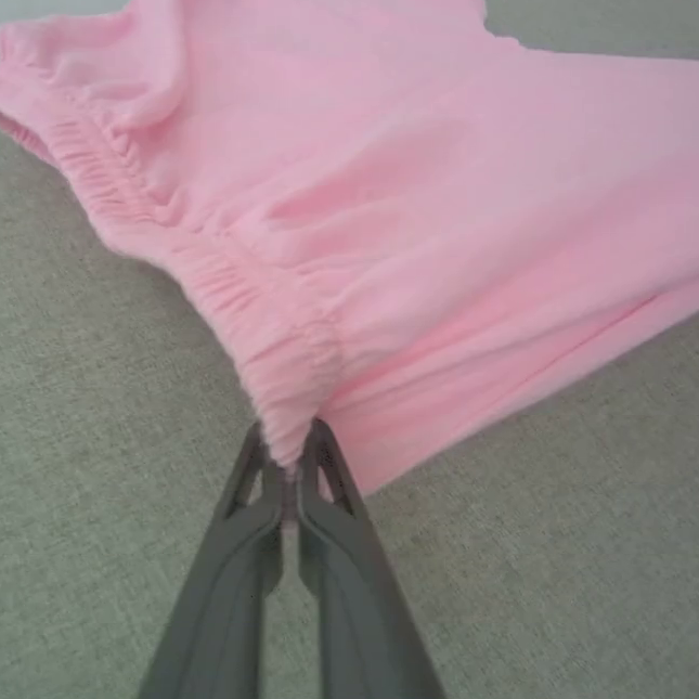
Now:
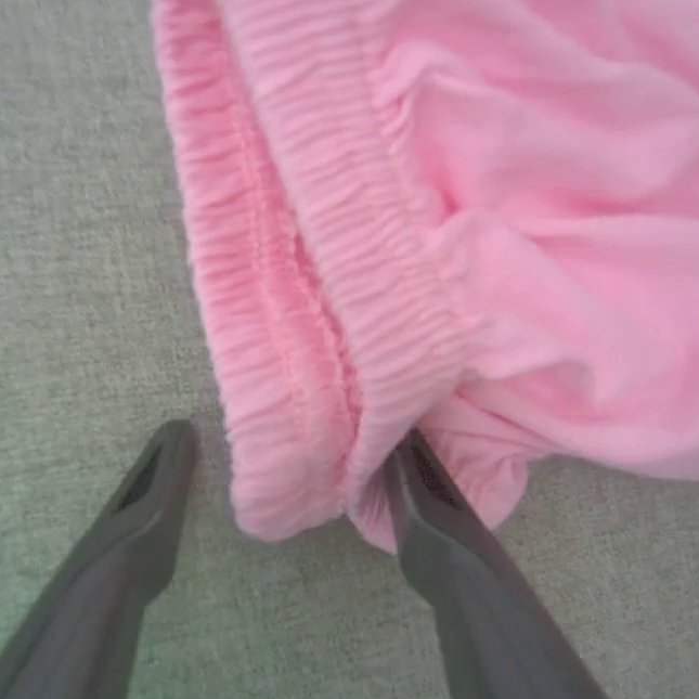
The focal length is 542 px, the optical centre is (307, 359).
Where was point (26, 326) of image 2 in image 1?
[73, 690]
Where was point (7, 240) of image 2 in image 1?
[38, 624]
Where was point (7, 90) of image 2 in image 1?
[0, 495]
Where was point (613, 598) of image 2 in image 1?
out of view
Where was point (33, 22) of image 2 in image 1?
[1, 425]
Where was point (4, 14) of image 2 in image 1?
out of view
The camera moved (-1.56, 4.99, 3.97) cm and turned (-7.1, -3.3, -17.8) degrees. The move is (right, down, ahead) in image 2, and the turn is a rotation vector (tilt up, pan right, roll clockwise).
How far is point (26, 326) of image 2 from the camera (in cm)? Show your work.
In image 1: (73, 690)
Lens distortion: small
Without the rotation = (73, 690) rotated by (7.1, 3.3, 17.8) degrees = (48, 524)
Disparity in y = 524 - 326 = 198 px
Pixels from centre = 524 - 359 = 165 px
Depth = (focal length × move down - pixels from centre × move ahead) / disparity = (542 × 4.99 - 165 × 3.97) / 198 = (2704.58 - 655.05) / 198 = 2049.53 / 198 = 10.4 cm
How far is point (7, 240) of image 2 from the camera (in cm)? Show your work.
In image 1: (38, 624)
Lens distortion: small
Without the rotation = (38, 624) rotated by (7.1, 3.3, 17.8) degrees = (32, 458)
Disparity in y = 458 - 240 = 218 px
Pixels from centre = 458 - 359 = 99 px
Depth = (focal length × move down - pixels from centre × move ahead) / disparity = (542 × 4.99 - 99 × 3.97) / 218 = (2704.58 - 393.03) / 218 = 2311.55 / 218 = 10.6 cm
